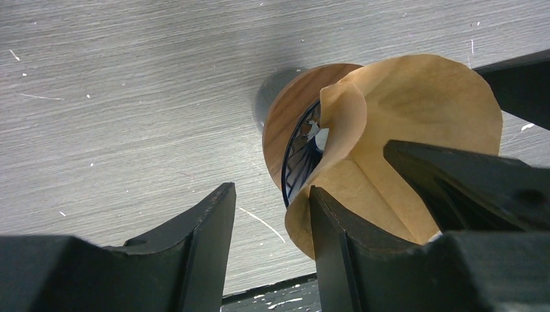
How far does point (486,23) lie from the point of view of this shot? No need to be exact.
32 centimetres
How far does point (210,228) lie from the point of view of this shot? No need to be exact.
9 centimetres
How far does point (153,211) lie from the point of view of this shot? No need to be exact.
33 centimetres
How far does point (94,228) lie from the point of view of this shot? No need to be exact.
32 centimetres
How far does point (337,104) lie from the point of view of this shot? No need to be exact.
13 centimetres
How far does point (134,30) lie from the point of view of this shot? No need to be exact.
27 centimetres
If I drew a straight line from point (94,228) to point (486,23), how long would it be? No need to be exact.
51 centimetres
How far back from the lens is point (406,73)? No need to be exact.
12 centimetres
